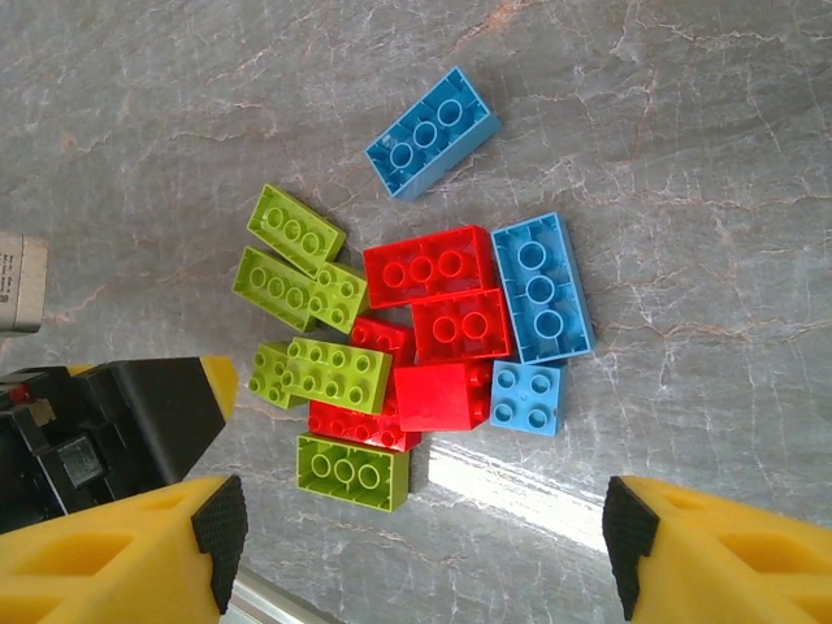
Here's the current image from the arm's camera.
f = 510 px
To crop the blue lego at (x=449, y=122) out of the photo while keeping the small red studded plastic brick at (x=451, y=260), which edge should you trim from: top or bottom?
Top

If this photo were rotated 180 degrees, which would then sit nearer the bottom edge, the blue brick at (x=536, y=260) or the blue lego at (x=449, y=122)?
The blue lego

